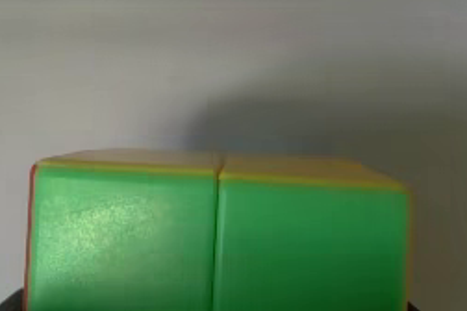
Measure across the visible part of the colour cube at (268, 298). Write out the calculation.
Actual size ≈ 5.0 cm
Edges: (25, 298), (404, 298)
Size in the image = 404 - 25 = 379 px
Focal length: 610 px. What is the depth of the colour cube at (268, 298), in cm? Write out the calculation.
Distance = focal length × actual size / size in the image = 610 × 5.0 / 379 = 8.0 cm
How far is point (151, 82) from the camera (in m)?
0.171
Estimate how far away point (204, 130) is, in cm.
16.4
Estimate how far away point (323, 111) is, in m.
0.162
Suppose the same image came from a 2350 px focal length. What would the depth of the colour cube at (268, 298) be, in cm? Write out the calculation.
Distance = focal length × actual size / size in the image = 2350 × 5.0 / 379 = 31.0 cm
